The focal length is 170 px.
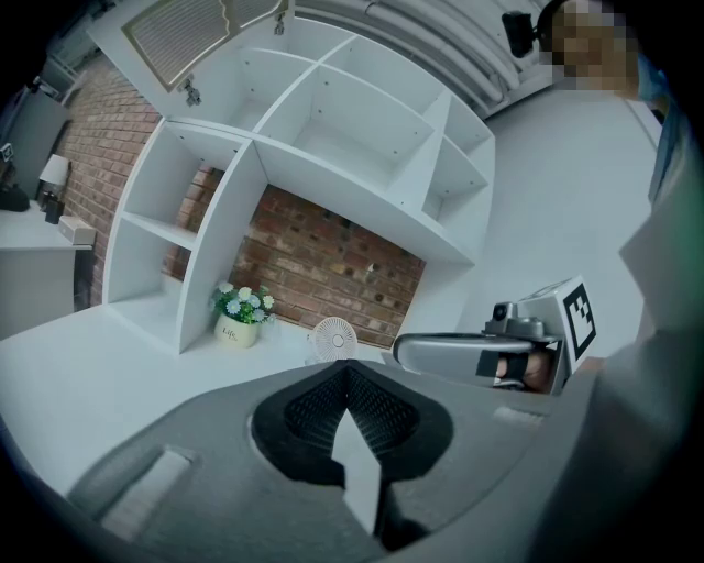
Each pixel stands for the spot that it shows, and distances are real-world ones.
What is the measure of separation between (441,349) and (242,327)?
48.2 centimetres

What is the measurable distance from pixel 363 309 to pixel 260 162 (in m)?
0.634

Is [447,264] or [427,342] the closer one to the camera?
[427,342]

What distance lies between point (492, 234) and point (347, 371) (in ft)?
3.494

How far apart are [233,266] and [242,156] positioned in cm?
40.4

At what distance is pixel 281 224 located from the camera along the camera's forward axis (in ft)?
1.867

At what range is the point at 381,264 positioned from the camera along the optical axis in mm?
702

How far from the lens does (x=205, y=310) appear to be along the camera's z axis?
1.177 feet

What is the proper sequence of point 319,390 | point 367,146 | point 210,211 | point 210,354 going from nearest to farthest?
point 319,390 < point 210,211 < point 210,354 < point 367,146

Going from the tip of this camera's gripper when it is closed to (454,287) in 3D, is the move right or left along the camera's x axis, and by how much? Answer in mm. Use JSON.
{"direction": "right", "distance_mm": 362}

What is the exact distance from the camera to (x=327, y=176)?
13.30 inches

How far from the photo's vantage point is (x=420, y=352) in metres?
0.113

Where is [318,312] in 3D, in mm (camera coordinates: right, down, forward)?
(-122, 135, 653)

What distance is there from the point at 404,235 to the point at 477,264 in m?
0.268

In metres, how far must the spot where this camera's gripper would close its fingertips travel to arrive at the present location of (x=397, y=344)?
0.034

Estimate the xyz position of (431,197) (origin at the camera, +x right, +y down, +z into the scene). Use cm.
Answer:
(37.0, -36.7, 65.1)

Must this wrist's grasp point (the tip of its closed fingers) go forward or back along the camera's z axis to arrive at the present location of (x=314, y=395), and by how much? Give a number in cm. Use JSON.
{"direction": "back", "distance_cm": 3.6}

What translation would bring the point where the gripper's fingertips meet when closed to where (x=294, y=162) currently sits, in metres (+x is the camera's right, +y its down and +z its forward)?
(-0.130, -0.316, 0.206)

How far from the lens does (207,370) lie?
11.05 inches

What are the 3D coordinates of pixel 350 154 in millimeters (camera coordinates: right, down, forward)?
(6, -474, 540)

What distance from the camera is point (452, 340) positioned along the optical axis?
10.6 centimetres

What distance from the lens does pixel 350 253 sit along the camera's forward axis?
65.8 cm

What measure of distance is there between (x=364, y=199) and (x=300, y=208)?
29.9 centimetres

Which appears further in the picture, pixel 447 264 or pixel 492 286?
pixel 492 286

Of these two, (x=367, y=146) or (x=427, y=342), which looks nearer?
(x=427, y=342)

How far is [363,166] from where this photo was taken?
561 mm

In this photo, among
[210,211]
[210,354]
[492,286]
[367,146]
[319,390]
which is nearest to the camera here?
[319,390]
